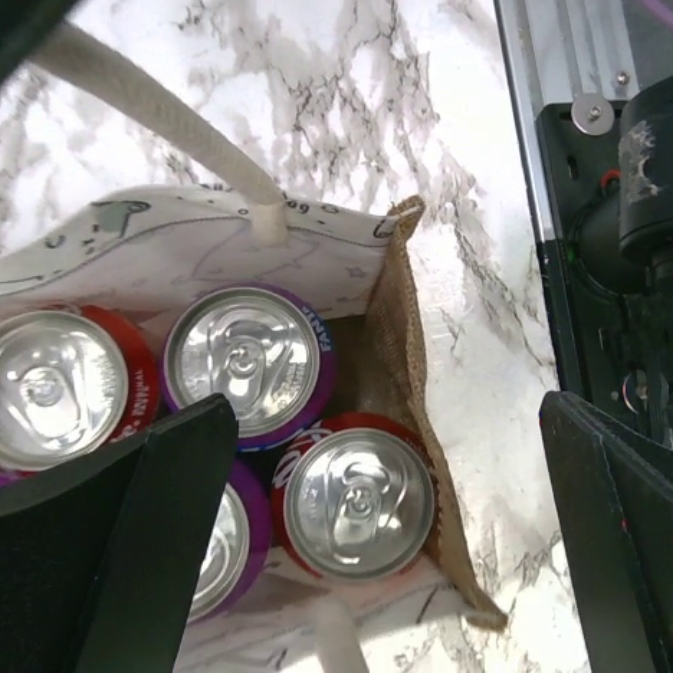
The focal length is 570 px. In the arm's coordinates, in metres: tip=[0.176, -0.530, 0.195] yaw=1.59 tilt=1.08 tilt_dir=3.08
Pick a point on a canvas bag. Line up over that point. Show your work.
Canvas bag: at (143, 249)
Spot straight below the gripper: (369, 418)
Error right in the picture: about -0.078 m
Error up in the picture: about 0.055 m
Picture right, in the arm's axes = (cos(yaw), sin(yaw)) = (cos(1.59), sin(1.59)) = (-0.019, 1.000)
Picture up, in the arm's axes = (-sin(yaw), cos(yaw)) = (-1.000, -0.019)
Move = error right * picture right + error up * picture up = -0.078 * (-0.019, 1.000) + 0.055 * (-1.000, -0.019) = (-0.054, -0.079) m
Target = tip + move = (0.176, -0.530) + (-0.054, -0.079) = (0.122, -0.609) m
Length of the move = sqrt((-0.054)^2 + (-0.079)^2) = 0.096 m
Lined up already (within 0.02 m)? 0.096 >= 0.02, so no
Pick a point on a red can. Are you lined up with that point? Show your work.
Red can: at (354, 496)
Spot straight below the gripper: (369, 418)
Error right in the picture: about -0.005 m
Error up in the picture: about -0.028 m
Picture right, in the arm's axes = (cos(yaw), sin(yaw)) = (cos(1.59), sin(1.59)) = (-0.019, 1.000)
Picture up, in the arm's axes = (-sin(yaw), cos(yaw)) = (-1.000, -0.019)
Move = error right * picture right + error up * picture up = -0.005 * (-0.019, 1.000) + (-0.028) * (-1.000, -0.019) = (0.028, -0.004) m
Target = tip + move = (0.176, -0.530) + (0.028, -0.004) = (0.204, -0.534) m
Length of the move = sqrt(0.028^2 + (-0.004)^2) = 0.028 m
Lined up (within 0.02 m)? 0.028 >= 0.02, so no
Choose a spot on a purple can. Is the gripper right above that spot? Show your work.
Purple can: at (248, 342)
Spot straight below the gripper: (369, 418)
Error right in the picture: about -0.044 m
Error up in the picture: about 0.027 m
Picture right, in the arm's axes = (cos(yaw), sin(yaw)) = (cos(1.59), sin(1.59)) = (-0.019, 1.000)
Picture up, in the arm's axes = (-sin(yaw), cos(yaw)) = (-1.000, -0.019)
Move = error right * picture right + error up * picture up = -0.044 * (-0.019, 1.000) + 0.027 * (-1.000, -0.019) = (-0.026, -0.045) m
Target = tip + move = (0.176, -0.530) + (-0.026, -0.045) = (0.150, -0.575) m
Length of the move = sqrt((-0.026)^2 + (-0.045)^2) = 0.052 m
Lined up (within 0.02 m)? 0.052 >= 0.02, so no
